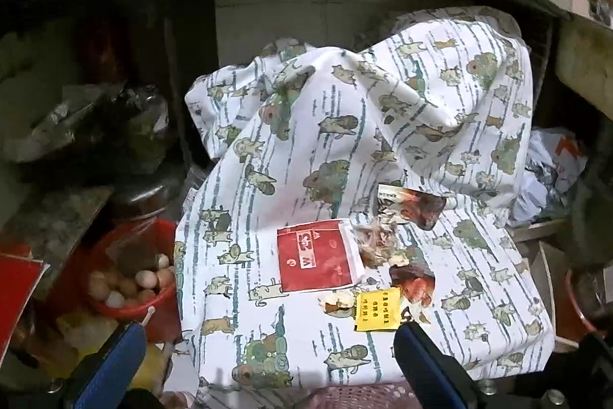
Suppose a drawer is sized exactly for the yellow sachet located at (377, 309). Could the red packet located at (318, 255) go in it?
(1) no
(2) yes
(1) no
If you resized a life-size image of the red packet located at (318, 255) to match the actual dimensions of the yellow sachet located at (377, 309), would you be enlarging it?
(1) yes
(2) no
(2) no
